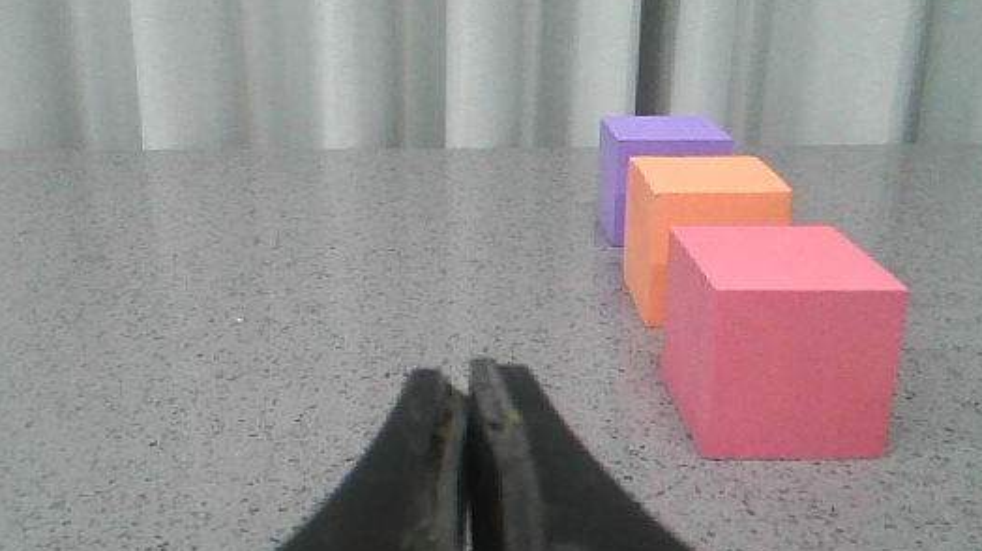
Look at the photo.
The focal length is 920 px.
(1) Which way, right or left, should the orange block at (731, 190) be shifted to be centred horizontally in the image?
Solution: left
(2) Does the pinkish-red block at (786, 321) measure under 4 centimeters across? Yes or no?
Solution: No
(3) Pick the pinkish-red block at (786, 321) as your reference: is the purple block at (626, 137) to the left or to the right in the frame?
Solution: left
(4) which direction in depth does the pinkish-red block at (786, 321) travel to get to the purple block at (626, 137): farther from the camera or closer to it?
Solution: farther
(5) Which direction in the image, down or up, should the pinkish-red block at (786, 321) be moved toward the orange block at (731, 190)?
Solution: up
